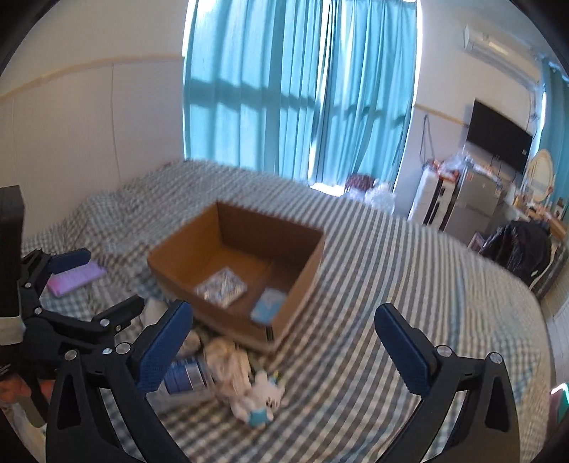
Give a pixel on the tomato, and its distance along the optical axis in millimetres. Not found
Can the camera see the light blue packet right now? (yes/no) Yes
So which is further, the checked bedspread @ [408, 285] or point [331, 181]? Point [331, 181]
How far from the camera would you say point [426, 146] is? About 1586 millimeters
